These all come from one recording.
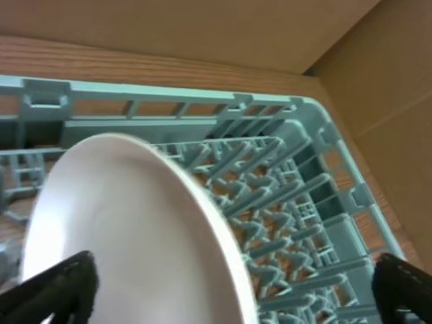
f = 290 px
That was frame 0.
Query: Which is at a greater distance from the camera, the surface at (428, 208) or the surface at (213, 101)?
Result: The surface at (428, 208)
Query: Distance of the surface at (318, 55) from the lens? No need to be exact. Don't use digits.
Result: Fifty-eight centimetres
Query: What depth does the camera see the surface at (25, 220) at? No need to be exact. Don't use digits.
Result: Twenty-four centimetres
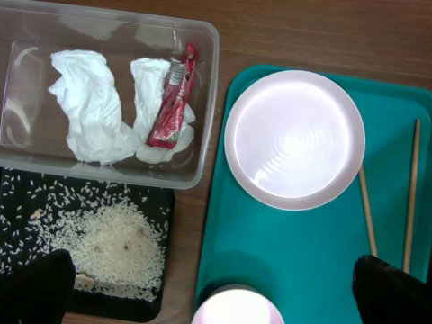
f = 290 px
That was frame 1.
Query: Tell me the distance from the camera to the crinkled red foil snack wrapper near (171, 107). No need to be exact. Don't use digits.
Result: Thirty-seven centimetres
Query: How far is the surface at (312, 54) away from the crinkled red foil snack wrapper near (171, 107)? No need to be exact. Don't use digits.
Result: Twenty-one centimetres
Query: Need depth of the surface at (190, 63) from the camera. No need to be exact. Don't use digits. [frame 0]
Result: Forty-seven centimetres
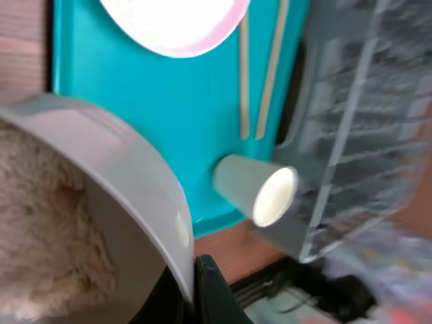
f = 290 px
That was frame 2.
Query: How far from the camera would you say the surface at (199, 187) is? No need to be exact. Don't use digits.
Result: Thirty-eight centimetres
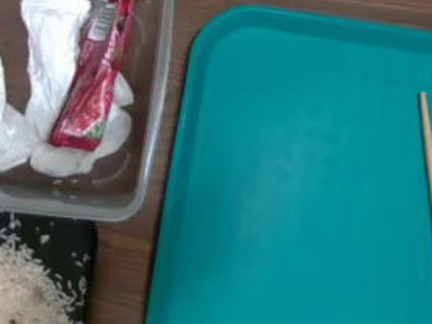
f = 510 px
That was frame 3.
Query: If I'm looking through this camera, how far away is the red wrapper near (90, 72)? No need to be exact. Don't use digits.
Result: Thirty-six centimetres
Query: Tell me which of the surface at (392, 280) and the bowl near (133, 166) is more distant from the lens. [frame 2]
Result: The surface at (392, 280)
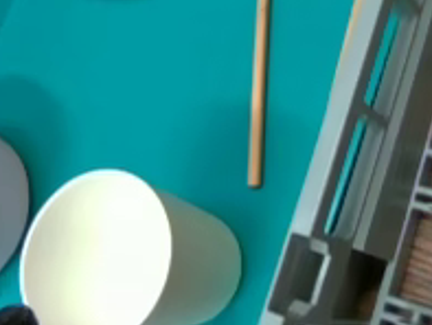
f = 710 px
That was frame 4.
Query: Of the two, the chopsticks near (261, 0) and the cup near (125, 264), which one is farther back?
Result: The chopsticks
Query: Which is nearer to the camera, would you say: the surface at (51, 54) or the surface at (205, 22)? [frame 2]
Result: The surface at (51, 54)
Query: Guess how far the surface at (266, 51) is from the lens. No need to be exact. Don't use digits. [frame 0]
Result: Fifty-one centimetres
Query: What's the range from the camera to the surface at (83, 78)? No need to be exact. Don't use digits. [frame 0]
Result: Thirty-six centimetres
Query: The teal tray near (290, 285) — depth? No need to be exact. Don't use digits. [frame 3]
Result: Forty-one centimetres
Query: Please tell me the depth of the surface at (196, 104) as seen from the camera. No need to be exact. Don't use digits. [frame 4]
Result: Forty-three centimetres
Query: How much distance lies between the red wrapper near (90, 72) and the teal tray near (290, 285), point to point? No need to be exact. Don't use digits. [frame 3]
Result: Twenty-three centimetres
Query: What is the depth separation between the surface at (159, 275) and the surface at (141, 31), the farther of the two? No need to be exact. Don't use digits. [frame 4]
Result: Fifteen centimetres
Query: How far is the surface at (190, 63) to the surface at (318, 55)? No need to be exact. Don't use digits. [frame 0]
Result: Twenty-eight centimetres
